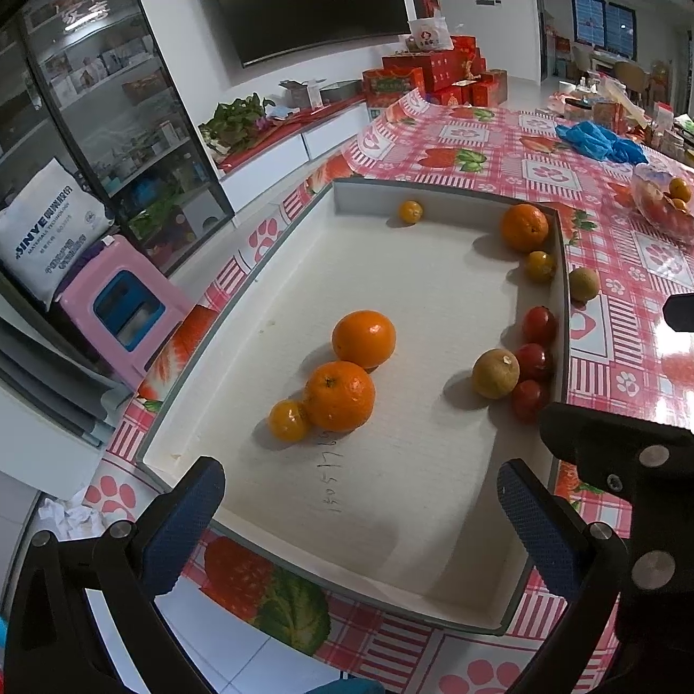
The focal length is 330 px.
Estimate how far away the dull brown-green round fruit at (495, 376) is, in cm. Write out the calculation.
True size ≈ 2.7 cm
Opposite edges: (495, 348), (495, 399)
Size in pixels = 399 - 348 = 51 px
Distance from the camera = focal length · true size / size in pixels = 330 · 2.7 / 51 = 17.5 cm
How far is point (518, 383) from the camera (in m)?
0.17
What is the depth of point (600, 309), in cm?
20.1
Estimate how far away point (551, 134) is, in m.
0.39
